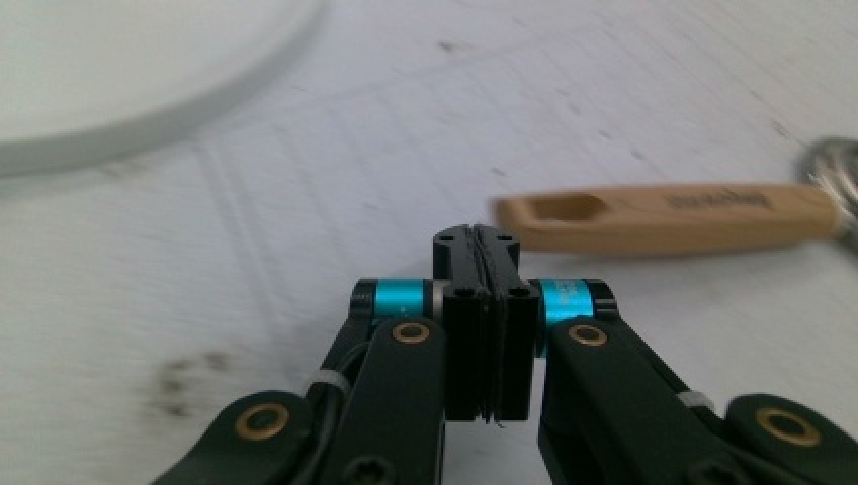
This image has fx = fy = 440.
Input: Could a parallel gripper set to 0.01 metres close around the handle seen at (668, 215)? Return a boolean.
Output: false
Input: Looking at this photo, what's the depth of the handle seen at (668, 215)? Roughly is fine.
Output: The handle seen at (668, 215) has a depth from the camera of 0.13 metres.
